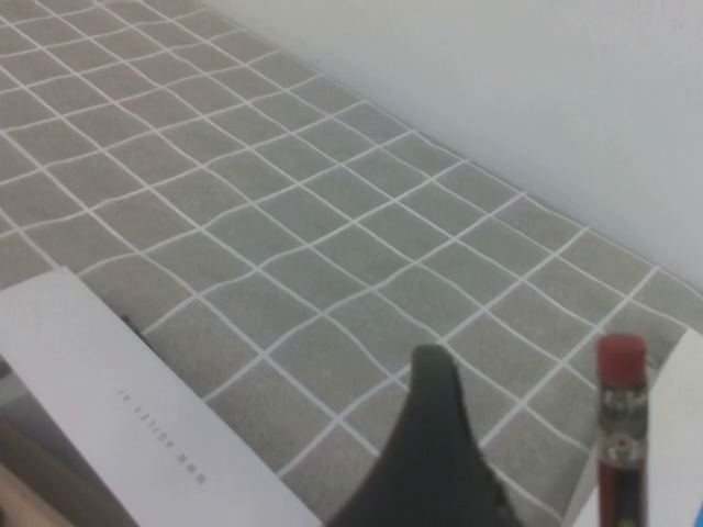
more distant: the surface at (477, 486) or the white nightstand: No white nightstand in this image
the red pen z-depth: 100 mm
